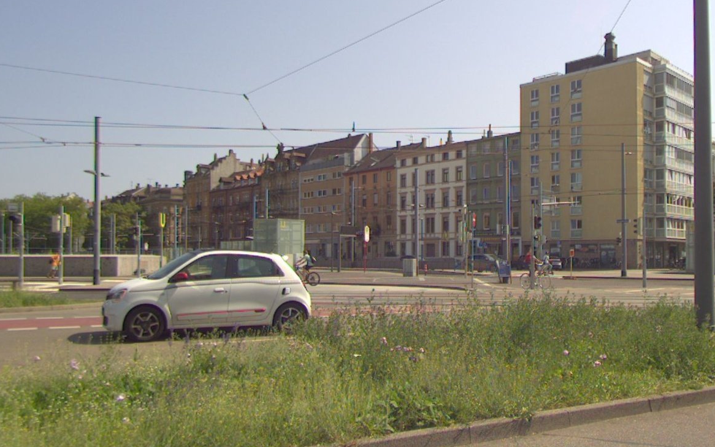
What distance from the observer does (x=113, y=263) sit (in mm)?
40679

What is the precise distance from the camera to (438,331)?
700 cm

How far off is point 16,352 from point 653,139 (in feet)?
235

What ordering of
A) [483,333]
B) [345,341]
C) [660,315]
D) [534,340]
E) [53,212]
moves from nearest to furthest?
1. [534,340]
2. [483,333]
3. [345,341]
4. [660,315]
5. [53,212]

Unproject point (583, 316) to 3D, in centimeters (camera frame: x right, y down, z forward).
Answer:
(319, 125, 822)

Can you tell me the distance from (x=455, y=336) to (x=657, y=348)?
2.33 meters

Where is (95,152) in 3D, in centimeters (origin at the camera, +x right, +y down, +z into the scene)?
(-1143, -297, 2779)

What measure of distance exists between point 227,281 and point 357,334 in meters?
4.11

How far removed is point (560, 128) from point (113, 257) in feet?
174

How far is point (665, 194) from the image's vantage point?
222ft

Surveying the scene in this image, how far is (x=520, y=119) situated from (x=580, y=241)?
57.3ft

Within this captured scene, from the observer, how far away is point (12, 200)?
26441mm

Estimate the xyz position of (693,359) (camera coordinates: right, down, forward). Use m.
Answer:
(3.71, 1.44, 6.32)

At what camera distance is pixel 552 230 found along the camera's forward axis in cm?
7311

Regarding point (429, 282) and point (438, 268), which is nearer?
point (429, 282)

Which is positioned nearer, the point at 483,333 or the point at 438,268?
the point at 483,333

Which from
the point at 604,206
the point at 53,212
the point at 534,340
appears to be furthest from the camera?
the point at 604,206

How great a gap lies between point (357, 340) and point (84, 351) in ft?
13.7

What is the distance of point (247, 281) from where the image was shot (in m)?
11.0

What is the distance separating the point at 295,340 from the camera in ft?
24.3

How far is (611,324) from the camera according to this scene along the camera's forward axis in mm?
8379

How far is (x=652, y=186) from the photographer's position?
222 ft

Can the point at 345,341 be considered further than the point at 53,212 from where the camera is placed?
No
